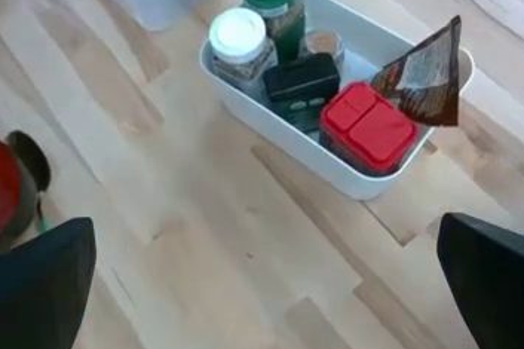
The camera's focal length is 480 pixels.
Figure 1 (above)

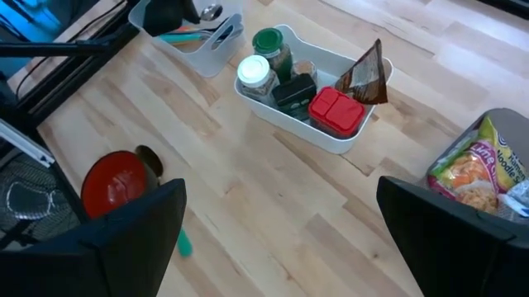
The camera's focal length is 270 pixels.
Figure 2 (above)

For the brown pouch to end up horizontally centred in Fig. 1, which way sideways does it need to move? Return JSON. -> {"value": "left"}
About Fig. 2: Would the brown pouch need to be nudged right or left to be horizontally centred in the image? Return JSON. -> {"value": "left"}
